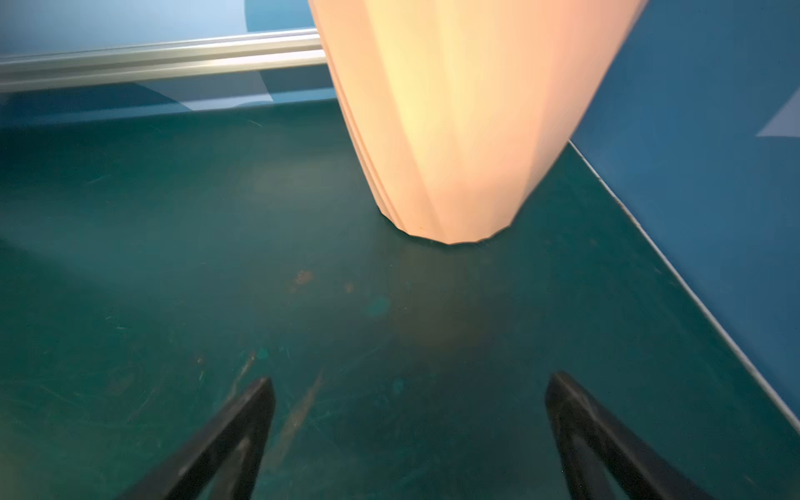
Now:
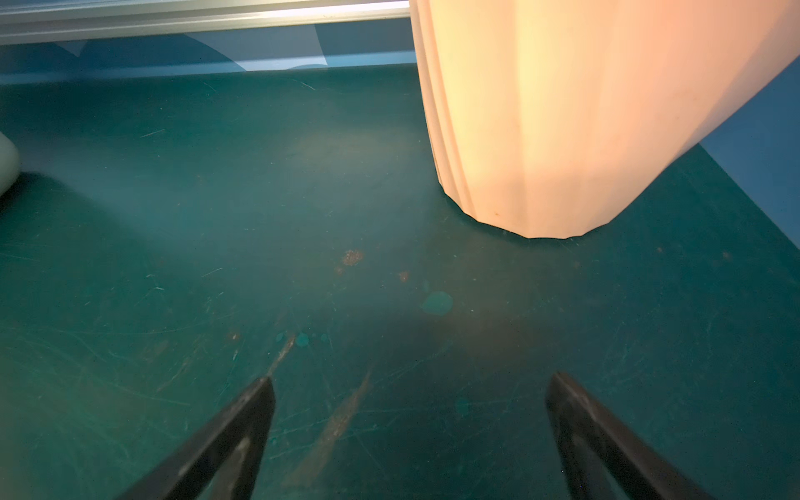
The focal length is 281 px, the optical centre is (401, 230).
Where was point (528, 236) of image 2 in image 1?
[448, 243]
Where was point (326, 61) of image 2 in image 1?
[271, 98]
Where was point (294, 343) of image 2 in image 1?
[255, 357]
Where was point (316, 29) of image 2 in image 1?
[260, 73]
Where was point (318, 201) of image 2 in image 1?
[270, 230]
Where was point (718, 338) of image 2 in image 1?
[583, 304]
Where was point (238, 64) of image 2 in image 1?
[184, 105]
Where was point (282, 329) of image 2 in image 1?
[244, 347]
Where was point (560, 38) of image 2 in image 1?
[425, 109]
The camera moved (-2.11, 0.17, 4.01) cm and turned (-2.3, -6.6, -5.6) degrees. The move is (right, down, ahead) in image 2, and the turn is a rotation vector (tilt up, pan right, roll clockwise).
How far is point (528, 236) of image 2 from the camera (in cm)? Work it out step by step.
In image 1: (448, 243)
Lens distortion: small
Without the rotation = (448, 243) rotated by (2.3, 6.6, 5.6) degrees = (481, 238)
Disparity in x = 481 - 528 = -47 px
Pixels from centre = 481 - 401 = 80 px
Depth = (focal length · move right - pixels from centre · move ahead) / disparity = (281 · (-2.11) - 80 · 4.01) / (-47) = (-592.91 - 320.8) / (-47) = -913.71 / (-47) = 19.4 cm
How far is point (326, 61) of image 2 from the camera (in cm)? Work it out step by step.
In image 1: (271, 98)
Lens distortion: small, but non-square pixels can throw off triangulation
Depth by eye ≈ 39.2 cm
